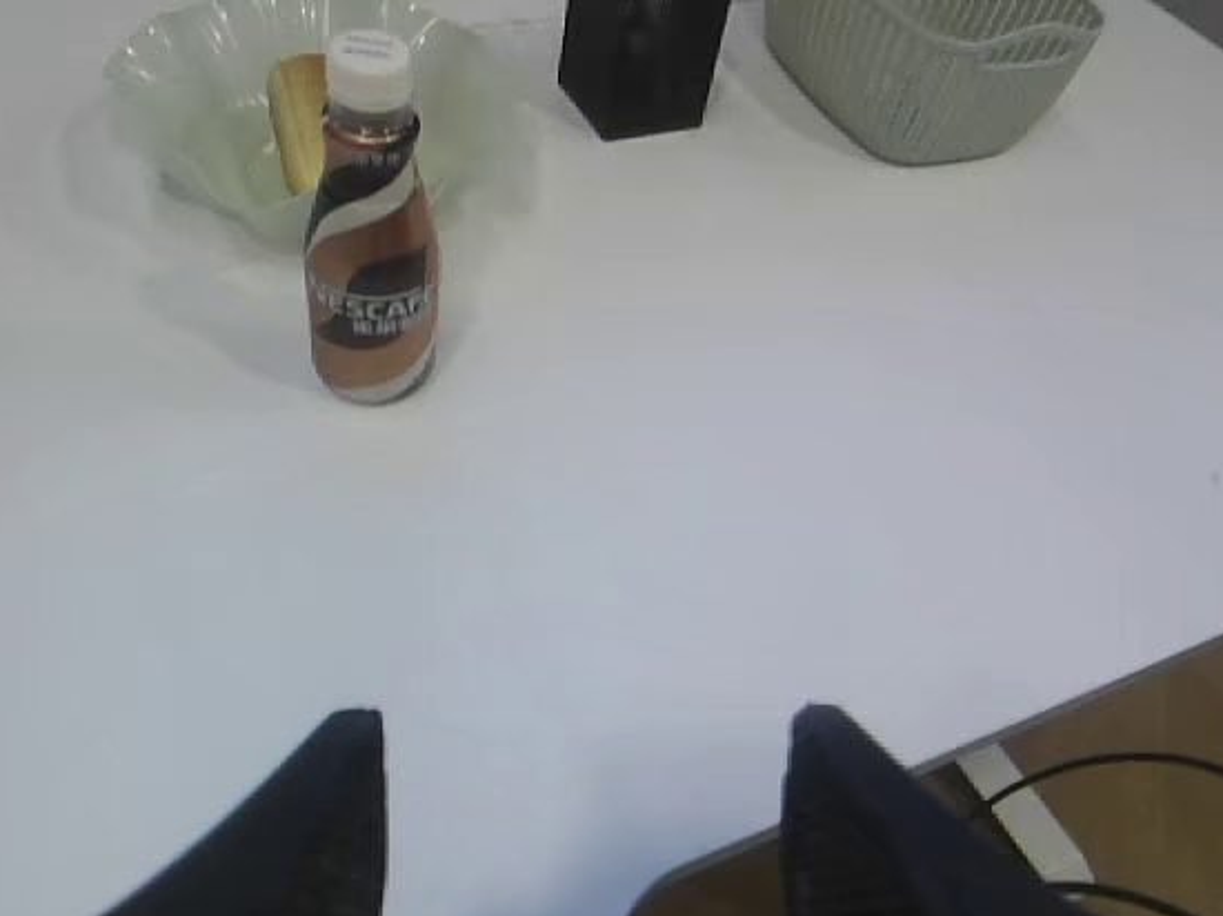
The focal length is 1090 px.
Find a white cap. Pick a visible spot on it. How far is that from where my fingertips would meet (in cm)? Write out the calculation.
Where the fingertips would meet: at (586, 787), depth ≈ 12.0 cm
White cap: at (370, 61), depth ≈ 40.7 cm
Forward = object depth - fingertip depth = 40.7 - 12.0 = 28.7 cm
Right of the fingertips ≈ -7.5 cm
Down from the fingertips ≈ -19.4 cm
Distance = √(forward² + right² + down²) = √(28.7² + (-7.5)² + (-19.4)²) = 35.4 cm
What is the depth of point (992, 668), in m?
0.47
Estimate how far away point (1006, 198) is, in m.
0.69
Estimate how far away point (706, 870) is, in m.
0.40
